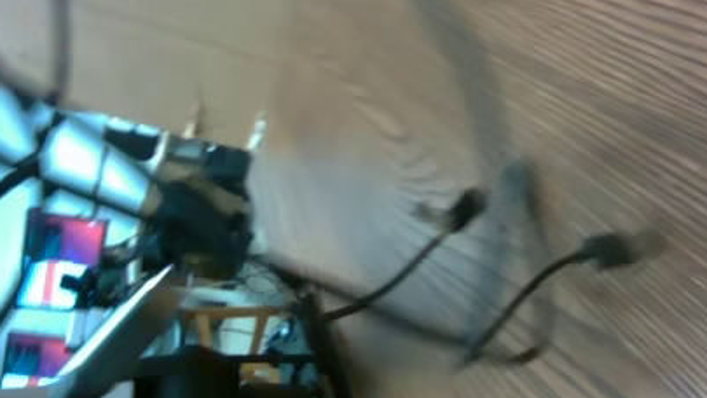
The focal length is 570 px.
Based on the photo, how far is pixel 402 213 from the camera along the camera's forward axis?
0.448 metres

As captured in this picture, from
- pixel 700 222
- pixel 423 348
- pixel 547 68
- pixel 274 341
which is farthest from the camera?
pixel 274 341

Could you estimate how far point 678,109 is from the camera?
9.69 inches

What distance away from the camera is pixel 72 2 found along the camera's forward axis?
32.72 inches

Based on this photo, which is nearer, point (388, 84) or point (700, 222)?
point (700, 222)

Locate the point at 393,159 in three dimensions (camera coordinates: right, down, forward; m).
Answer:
(0.034, -0.032, 0.480)

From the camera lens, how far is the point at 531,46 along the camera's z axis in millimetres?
346

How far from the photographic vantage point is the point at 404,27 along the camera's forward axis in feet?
1.682

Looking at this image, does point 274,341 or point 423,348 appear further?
point 274,341

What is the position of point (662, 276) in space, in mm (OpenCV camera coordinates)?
(129, 33, 235)

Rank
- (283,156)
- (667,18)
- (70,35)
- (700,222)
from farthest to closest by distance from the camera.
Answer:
1. (70,35)
2. (283,156)
3. (667,18)
4. (700,222)

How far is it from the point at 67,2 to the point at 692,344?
88.7 centimetres

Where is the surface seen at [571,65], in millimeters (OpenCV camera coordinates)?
(118, -72, 311)

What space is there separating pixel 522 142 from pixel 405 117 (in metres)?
0.155

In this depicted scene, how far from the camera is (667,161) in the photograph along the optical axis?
9.67 inches

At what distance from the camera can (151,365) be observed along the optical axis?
0.390m

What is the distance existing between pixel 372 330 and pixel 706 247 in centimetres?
27.7

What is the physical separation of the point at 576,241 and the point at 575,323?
0.133 feet

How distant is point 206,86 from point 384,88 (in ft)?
1.627

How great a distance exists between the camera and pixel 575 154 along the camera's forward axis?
0.295 m

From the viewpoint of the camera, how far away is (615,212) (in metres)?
0.264

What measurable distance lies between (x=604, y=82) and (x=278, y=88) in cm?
64.5

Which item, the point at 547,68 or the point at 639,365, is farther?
the point at 547,68
